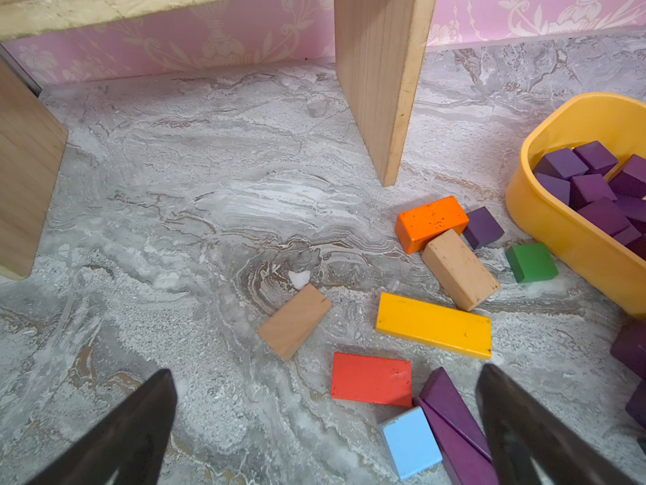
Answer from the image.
(1) Suppose the purple brick at pixel column 636, row 179 is moved to where the green block at pixel column 529, row 258 now sits. Which way does it go in the image, left or right?
Solution: Left.
(2) If the purple brick at pixel column 636, row 179 were pushed straight away from the orange block at pixel column 426, row 221, which way would it move from the camera's view, right or left?
Solution: Right.
(3) If one person said the orange block at pixel column 426, row 221 is left of the green block at pixel column 529, row 258 and another said the green block at pixel column 529, row 258 is left of the orange block at pixel column 426, row 221, which claim would be wrong, the second claim or the first claim?
Solution: The second claim.
